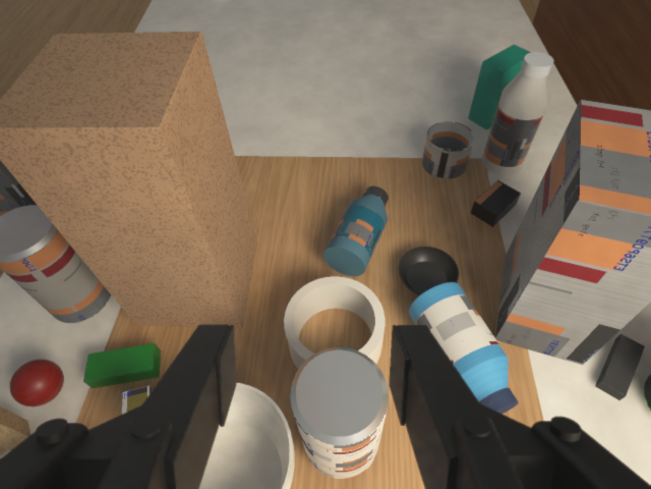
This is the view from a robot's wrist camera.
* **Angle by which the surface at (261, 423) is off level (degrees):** 68
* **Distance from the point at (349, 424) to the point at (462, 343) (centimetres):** 14.8
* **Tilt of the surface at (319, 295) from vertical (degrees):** 0
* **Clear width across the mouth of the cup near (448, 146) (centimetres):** 5.6
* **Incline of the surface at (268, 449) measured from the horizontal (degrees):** 0
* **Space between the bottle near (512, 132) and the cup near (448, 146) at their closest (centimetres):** 2.1
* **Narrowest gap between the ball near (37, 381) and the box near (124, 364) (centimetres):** 2.2
